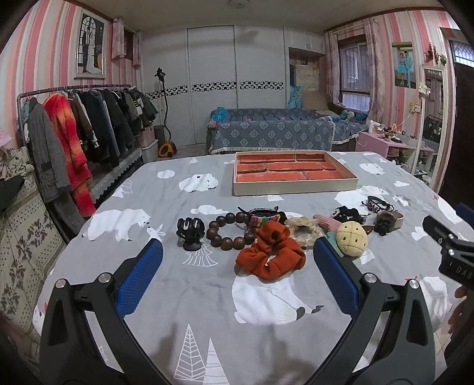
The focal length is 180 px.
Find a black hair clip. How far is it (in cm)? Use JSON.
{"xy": [191, 229], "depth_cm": 28.0}
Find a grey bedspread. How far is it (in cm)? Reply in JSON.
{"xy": [240, 329], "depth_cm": 16.6}
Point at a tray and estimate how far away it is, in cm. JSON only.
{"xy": [260, 173], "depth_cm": 54.3}
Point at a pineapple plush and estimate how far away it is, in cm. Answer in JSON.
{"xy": [351, 237], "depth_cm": 23.5}
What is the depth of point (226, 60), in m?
2.941
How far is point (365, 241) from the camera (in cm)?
22.8
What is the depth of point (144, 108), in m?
2.185
